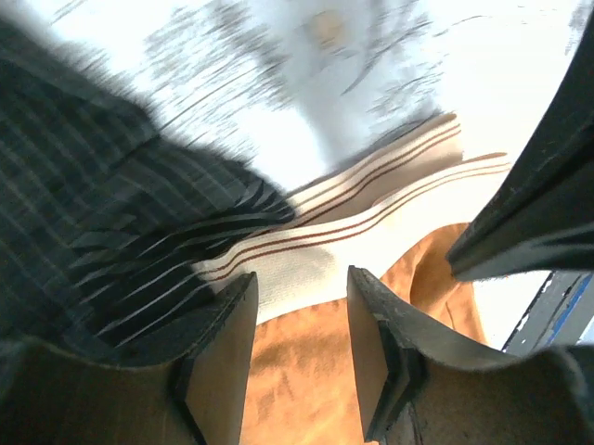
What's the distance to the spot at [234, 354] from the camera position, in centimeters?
10.3 centimeters
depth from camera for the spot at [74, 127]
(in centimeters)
11.3 centimeters
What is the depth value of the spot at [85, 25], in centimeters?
10.8 centimeters
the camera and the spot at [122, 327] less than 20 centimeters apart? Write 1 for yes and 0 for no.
1
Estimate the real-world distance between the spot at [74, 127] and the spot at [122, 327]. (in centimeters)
6.4 centimeters
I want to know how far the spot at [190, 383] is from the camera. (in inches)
2.6 inches
